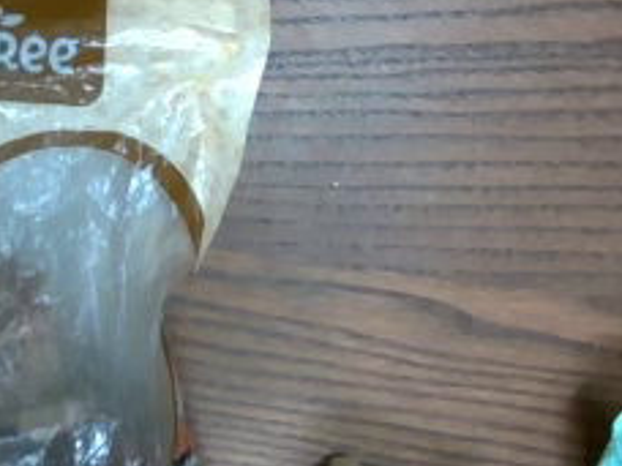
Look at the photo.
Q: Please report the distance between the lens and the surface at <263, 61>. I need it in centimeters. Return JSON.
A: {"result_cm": 25.2}
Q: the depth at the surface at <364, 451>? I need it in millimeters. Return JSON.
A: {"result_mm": 287}
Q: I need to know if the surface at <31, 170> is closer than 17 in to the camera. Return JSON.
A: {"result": true}
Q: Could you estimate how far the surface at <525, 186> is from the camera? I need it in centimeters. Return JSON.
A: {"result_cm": 28.6}
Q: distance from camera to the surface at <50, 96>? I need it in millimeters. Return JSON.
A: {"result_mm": 223}
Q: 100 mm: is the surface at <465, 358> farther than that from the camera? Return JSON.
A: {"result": true}
